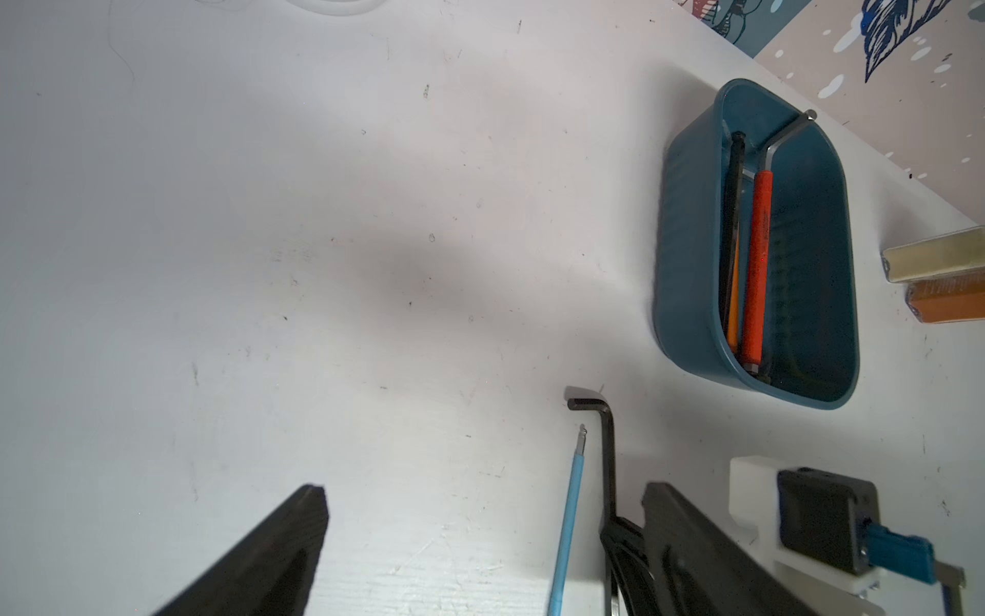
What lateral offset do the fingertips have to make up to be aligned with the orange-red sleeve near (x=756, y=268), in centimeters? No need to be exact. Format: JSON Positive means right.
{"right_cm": 24}
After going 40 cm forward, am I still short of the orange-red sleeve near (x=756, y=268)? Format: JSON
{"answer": false}
